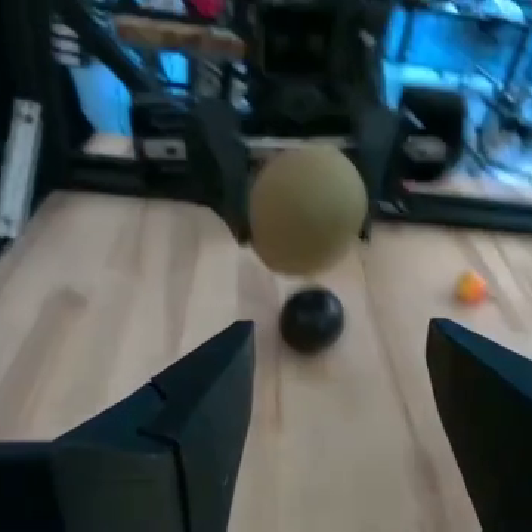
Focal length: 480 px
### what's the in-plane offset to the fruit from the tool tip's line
0.010 metres left, 0.010 metres up

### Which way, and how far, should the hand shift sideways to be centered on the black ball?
0.006 metres left

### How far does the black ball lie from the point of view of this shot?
about 0.408 metres

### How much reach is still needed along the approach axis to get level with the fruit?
about 0.088 metres

